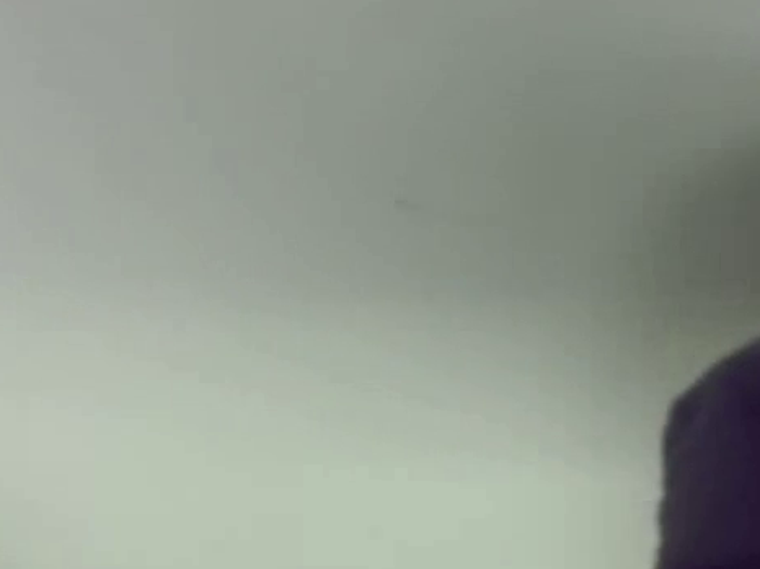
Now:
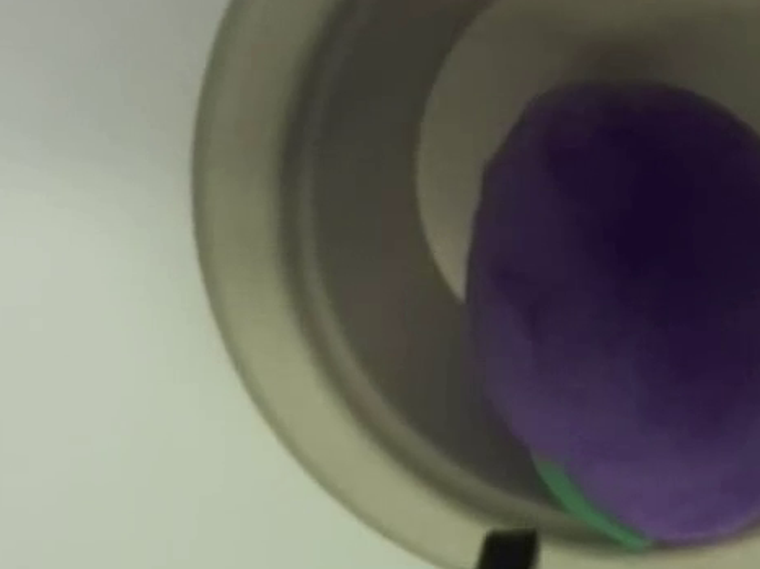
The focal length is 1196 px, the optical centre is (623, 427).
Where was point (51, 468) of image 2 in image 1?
out of view
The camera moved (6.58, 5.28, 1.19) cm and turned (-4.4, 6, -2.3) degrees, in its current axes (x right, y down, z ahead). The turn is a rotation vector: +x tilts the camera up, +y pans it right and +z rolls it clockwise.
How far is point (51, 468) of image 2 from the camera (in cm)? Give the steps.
In image 1: out of view, so can't triangulate
Depth by eye ≈ 25.8 cm
